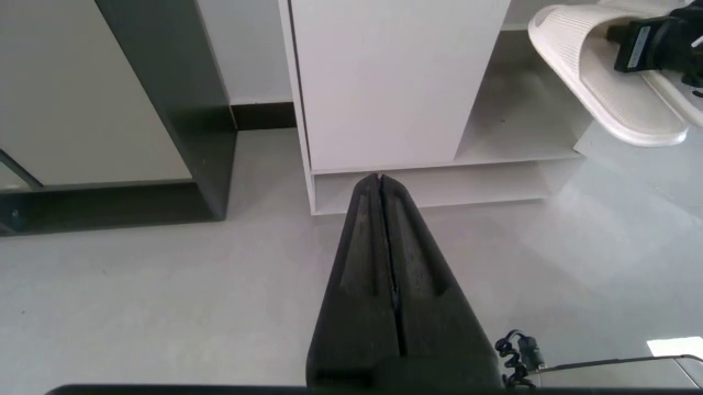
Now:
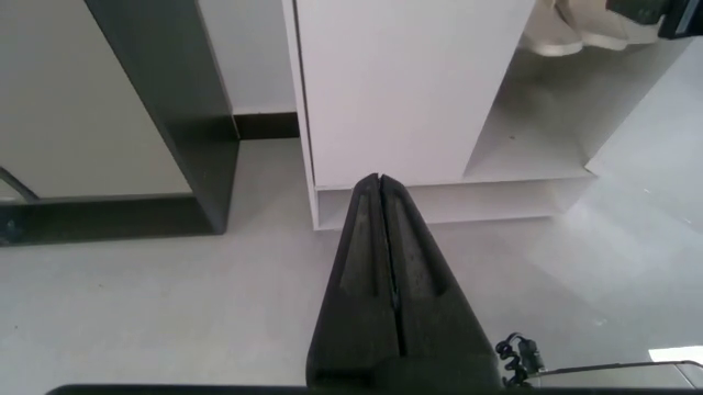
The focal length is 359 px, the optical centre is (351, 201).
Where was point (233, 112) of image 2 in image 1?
[230, 102]
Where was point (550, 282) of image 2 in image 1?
[542, 261]
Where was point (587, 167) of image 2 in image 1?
[575, 148]
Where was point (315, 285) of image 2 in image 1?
[314, 268]
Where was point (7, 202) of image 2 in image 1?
[11, 190]
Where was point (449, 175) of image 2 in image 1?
[442, 157]
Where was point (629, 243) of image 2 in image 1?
[618, 222]
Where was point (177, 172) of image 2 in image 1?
[179, 161]
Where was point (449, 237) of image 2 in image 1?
[443, 220]
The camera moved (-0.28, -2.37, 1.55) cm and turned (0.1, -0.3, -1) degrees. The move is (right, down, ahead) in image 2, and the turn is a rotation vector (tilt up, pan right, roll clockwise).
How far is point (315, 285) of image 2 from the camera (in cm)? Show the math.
In image 1: (314, 268)
Lens distortion: small
With the camera's turn undone = (314, 268) rotated by (-0.1, 0.3, 1) degrees = (315, 268)
Disparity in y = 268 − 285 = -17 px
Pixels from centre = 268 − 201 = 67 px
Depth = (focal length × move down − pixels from centre × move ahead) ÷ disparity = (359 × (-2.37) − 67 × 1.55) ÷ (-17) = (-850.83 − 103.85) ÷ (-17) = -954.68 ÷ (-17) = 56.2 cm
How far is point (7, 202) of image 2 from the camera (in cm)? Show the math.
In image 1: (11, 190)
Lens distortion: small
With the camera's turn undone = (11, 190) rotated by (-0.1, 0.3, 1) degrees = (15, 185)
Disparity in y = 185 − 202 = -17 px
Pixels from centre = 185 − 201 = -16 px
Depth = (focal length × move down − pixels from centre × move ahead) ÷ disparity = (359 × (-2.37) − (-16) × 1.55) ÷ (-17) = (-850.83 − (-24.8)) ÷ (-17) = -826.03 ÷ (-17) = 48.6 cm
